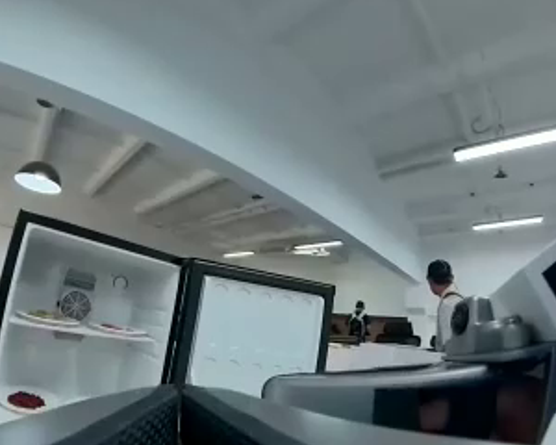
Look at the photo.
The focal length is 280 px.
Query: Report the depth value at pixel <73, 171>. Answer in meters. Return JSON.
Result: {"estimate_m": 4.15}
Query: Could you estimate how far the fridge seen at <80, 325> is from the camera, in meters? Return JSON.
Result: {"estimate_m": 0.50}
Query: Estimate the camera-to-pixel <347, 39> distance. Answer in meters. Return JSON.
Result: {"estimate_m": 2.62}
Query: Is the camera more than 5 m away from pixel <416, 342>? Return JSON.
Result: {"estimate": false}
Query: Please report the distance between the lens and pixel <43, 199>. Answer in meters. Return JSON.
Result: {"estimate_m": 4.08}
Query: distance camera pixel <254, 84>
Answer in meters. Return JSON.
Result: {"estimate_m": 2.44}
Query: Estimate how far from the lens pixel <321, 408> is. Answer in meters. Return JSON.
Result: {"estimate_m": 0.11}
